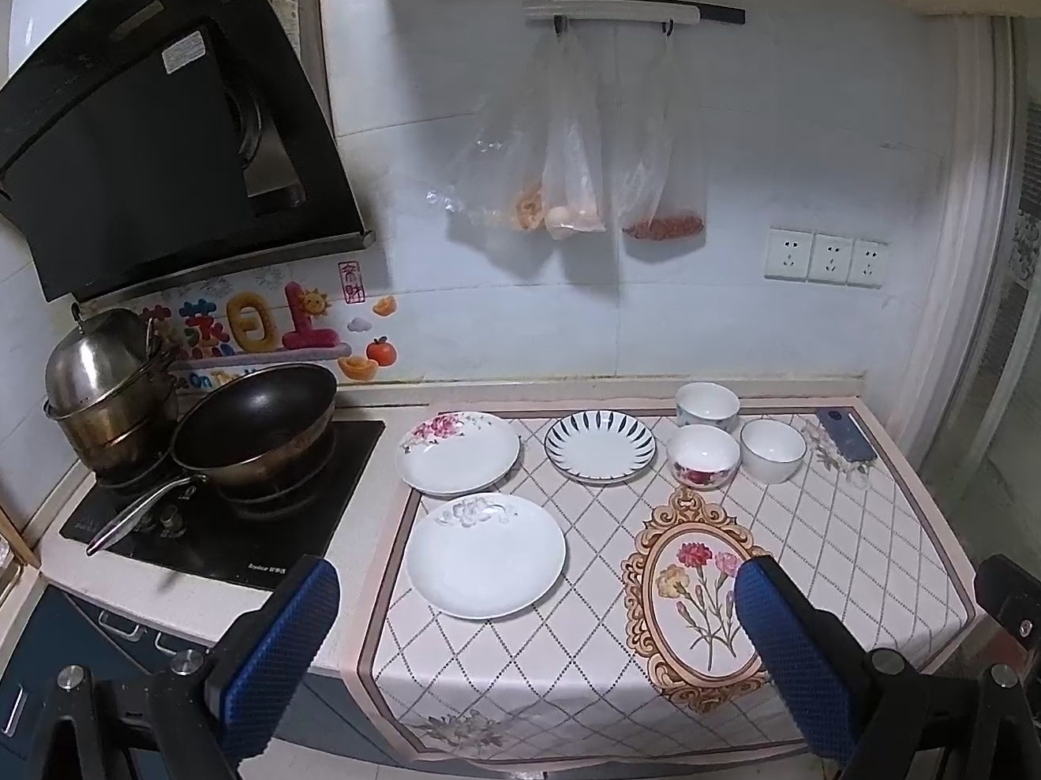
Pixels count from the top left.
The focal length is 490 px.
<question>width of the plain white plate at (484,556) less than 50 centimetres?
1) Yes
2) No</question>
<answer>1)</answer>
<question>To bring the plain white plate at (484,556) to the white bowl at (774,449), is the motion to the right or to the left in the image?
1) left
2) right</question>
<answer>2)</answer>
